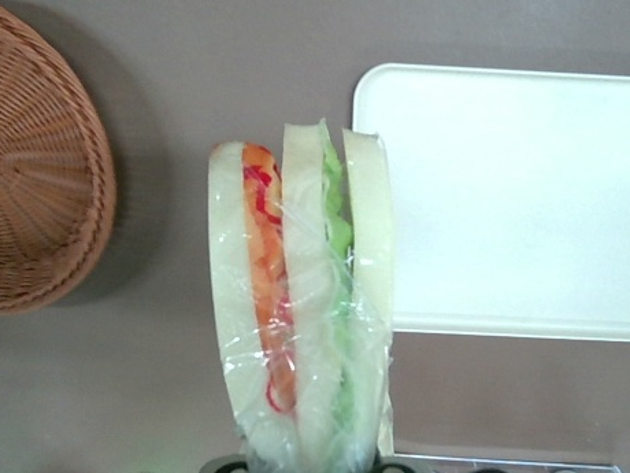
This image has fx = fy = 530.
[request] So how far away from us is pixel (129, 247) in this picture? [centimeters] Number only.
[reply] 56.0
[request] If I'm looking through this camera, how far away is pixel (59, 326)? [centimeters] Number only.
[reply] 59.9
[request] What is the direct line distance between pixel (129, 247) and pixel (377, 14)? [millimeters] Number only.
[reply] 331
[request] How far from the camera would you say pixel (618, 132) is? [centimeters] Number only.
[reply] 47.4
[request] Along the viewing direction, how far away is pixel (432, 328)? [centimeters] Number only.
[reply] 55.4
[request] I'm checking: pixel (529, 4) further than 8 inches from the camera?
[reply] Yes
